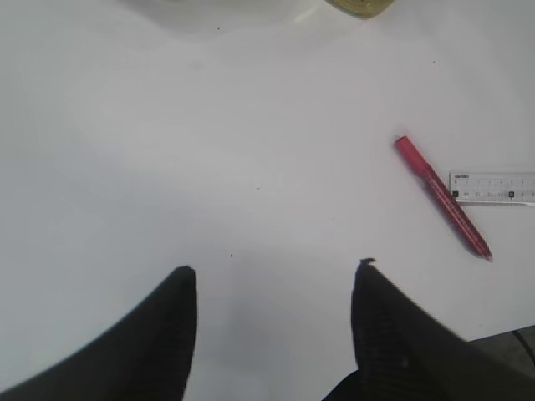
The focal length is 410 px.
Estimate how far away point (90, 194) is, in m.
0.300
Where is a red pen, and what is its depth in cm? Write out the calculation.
Location: (420, 167)
Edges: (400, 139), (489, 261)
Apparent size = sqrt((489 - 400)^2 + (261 - 139)^2) = 151 px
True size ≈ 13.2 cm
Distance = focal length * true size / apparent size = 410 * 13.2 / 151 = 35.8 cm
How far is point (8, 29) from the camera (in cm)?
29.0
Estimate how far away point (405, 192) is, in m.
0.344
